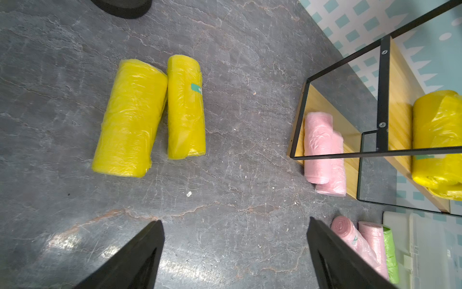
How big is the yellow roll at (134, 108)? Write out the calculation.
True size ≈ 12.9 cm
Edge pixels: (119, 175), (145, 63)
Apparent size = √((145 − 119)² + (175 − 63)²) = 115 px
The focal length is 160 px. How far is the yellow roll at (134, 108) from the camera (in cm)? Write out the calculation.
Depth = focal length × true size / apparent size = 160 × 12.9 / 115 = 17.9 cm
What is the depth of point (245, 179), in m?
0.305
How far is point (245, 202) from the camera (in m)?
0.298
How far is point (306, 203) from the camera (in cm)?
37.7
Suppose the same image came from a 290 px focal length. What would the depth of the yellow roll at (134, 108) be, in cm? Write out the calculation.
Depth = focal length × true size / apparent size = 290 × 12.9 / 115 = 32.5 cm
